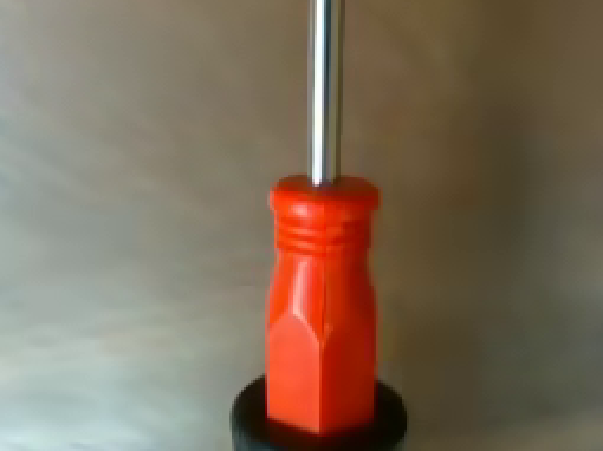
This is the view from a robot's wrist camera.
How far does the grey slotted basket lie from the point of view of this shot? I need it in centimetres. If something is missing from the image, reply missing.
missing
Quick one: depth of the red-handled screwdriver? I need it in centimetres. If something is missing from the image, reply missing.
7.3
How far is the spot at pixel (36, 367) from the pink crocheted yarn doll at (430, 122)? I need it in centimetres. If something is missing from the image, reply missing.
missing
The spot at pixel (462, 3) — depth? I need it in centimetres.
8.7
